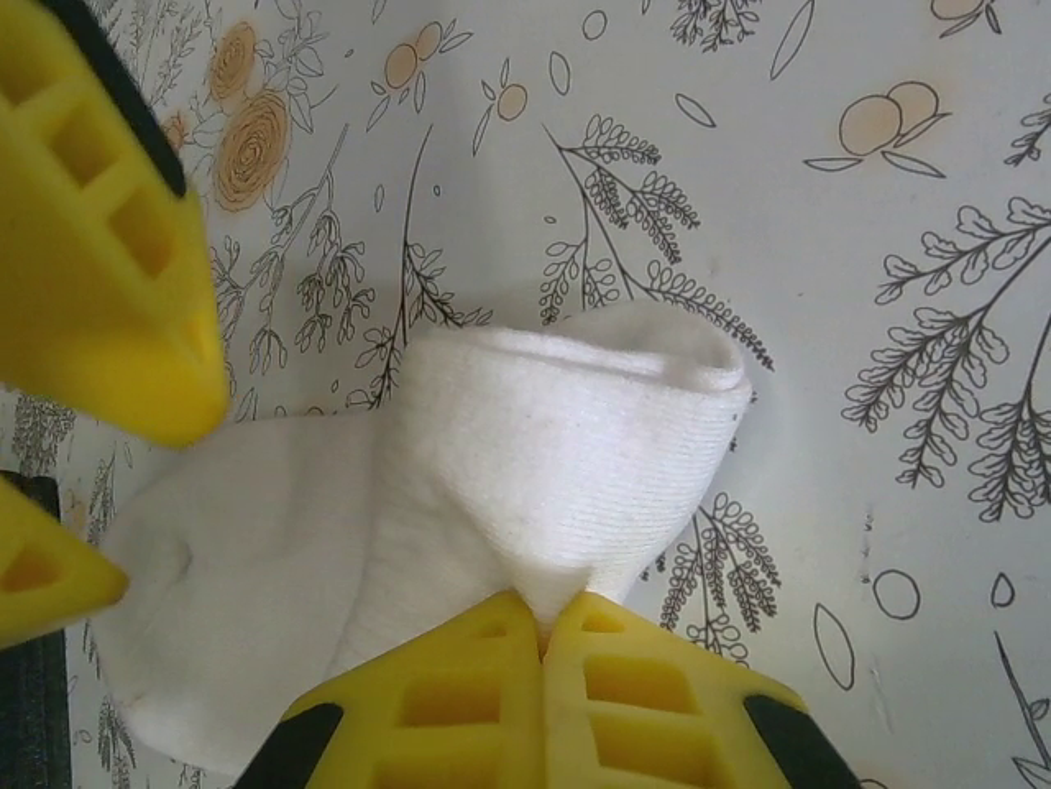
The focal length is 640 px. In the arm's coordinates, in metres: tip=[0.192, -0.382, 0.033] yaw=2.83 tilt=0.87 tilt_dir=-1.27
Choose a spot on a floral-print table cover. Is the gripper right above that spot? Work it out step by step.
Floral-print table cover: pixel (812, 173)
Going straight down, the gripper lands at: (607, 616)
Gap right in the picture ≈ 0.040 m
Gap up in the picture ≈ 0.069 m
Picture right, in the arm's axes = (cos(yaw), sin(yaw)) = (cos(2.83), sin(2.83)) = (-0.952, 0.307)
Picture up, in the arm's axes = (-sin(yaw), cos(yaw)) = (-0.307, -0.952)
Move = gap right × picture right + gap up × picture up = 0.040 × (-0.952, 0.307) + 0.069 × (-0.307, -0.952) = (-0.059, -0.053) m
Goal = tip + move = (0.192, -0.382) + (-0.059, -0.053) = (0.133, -0.435) m
Distance to move = √((-0.059)² + (-0.053)²) = 0.079 m
Lined up (within 0.02 m)? 0.079 ≥ 0.02, so no
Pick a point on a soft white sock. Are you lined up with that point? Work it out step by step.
Soft white sock: pixel (242, 549)
Going straight down, the gripper lands at: (607, 616)
Gap right in the picture ≈ -0.097 m
Gap up in the picture ≈ 0.012 m
Picture right, in the arm's axes = (cos(yaw), sin(yaw)) = (cos(2.83), sin(2.83)) = (-0.952, 0.307)
Picture up, in the arm's axes = (-sin(yaw), cos(yaw)) = (-0.307, -0.952)
Move = gap right × picture right + gap up × picture up = -0.097 × (-0.952, 0.307) + 0.012 × (-0.307, -0.952) = (0.089, -0.041) m
Goal = tip + move = (0.192, -0.382) + (0.089, -0.041) = (0.281, -0.423) m
Distance to move = √(0.089² + (-0.041)²) = 0.098 m
Lined up (within 0.02 m)? 0.098 ≥ 0.02, so no
